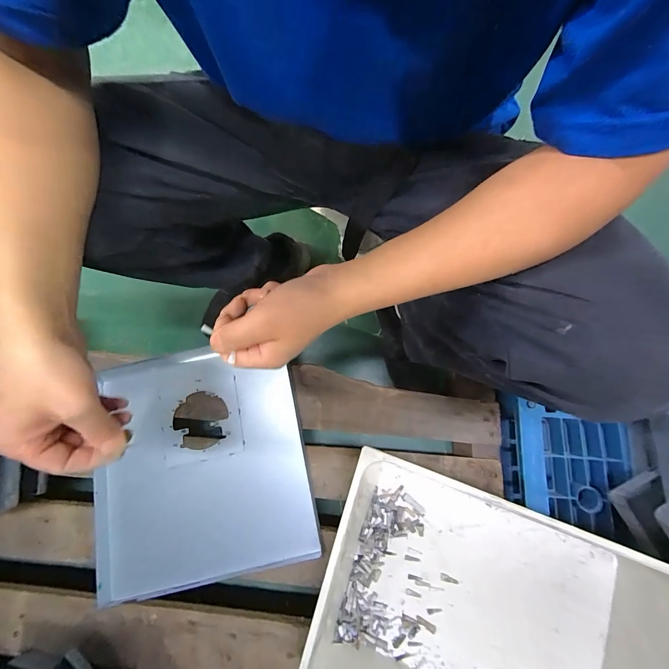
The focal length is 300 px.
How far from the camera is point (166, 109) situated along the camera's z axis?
1.056 ft

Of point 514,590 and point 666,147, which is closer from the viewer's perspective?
point 666,147

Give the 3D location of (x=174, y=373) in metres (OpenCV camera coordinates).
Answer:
(-0.270, 0.065, 0.510)

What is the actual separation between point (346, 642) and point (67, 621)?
1.312 ft

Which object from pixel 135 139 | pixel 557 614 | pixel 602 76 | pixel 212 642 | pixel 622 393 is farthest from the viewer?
pixel 212 642

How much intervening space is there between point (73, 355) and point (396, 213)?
340 mm

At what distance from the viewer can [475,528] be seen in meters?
0.421

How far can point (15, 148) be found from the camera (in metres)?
0.223

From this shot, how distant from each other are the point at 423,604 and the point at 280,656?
8.37 inches

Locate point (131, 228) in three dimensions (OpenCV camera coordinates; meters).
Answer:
(-0.231, -0.121, 0.344)

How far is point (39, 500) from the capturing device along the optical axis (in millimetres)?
483

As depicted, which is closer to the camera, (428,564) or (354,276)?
(354,276)

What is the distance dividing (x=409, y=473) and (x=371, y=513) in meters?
0.081

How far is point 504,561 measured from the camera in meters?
0.401

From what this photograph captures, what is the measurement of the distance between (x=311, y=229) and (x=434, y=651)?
2.493 ft

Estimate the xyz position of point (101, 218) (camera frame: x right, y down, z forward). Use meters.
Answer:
(-0.240, -0.119, 0.311)

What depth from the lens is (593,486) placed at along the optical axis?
429 mm

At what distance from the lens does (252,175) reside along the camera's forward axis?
37.8 cm

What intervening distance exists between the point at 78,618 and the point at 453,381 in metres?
0.710

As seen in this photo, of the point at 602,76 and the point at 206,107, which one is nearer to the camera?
the point at 602,76

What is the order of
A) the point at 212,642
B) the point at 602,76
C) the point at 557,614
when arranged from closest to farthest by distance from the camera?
the point at 602,76 < the point at 557,614 < the point at 212,642

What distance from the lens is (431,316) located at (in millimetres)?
402

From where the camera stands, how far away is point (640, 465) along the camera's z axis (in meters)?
0.411
